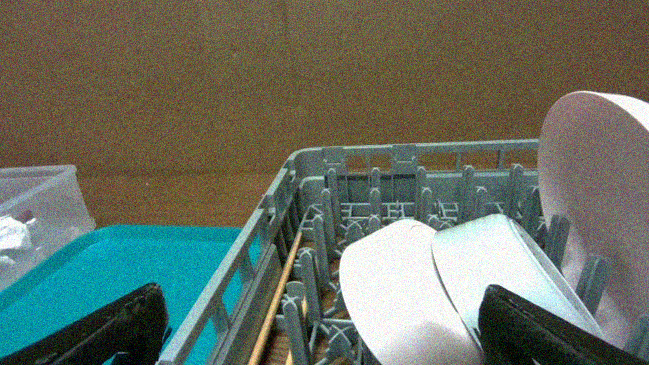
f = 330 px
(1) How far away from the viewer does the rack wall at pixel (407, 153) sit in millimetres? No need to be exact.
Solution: 432 millimetres
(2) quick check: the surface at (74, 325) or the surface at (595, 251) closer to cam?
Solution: the surface at (74, 325)
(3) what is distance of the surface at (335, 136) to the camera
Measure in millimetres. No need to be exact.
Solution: 603 millimetres
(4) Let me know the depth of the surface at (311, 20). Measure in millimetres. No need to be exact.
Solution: 525 millimetres
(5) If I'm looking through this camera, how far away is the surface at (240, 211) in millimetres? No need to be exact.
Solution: 520 millimetres
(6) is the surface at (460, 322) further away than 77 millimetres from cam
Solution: yes
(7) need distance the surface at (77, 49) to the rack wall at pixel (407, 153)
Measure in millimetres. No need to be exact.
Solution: 619 millimetres
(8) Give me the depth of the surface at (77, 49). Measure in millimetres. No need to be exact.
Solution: 597 millimetres
